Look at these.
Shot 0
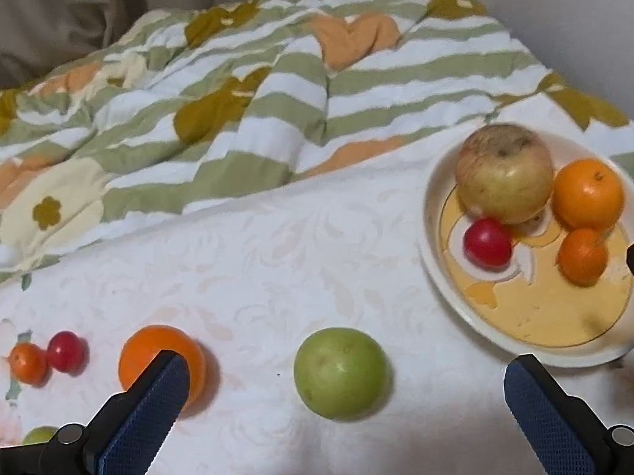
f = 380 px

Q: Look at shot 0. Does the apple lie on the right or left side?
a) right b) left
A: a
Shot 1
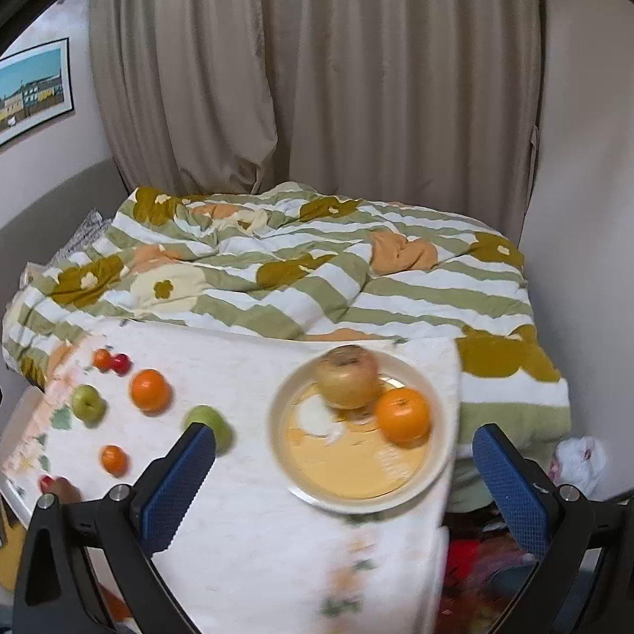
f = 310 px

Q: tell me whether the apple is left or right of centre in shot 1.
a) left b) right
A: a
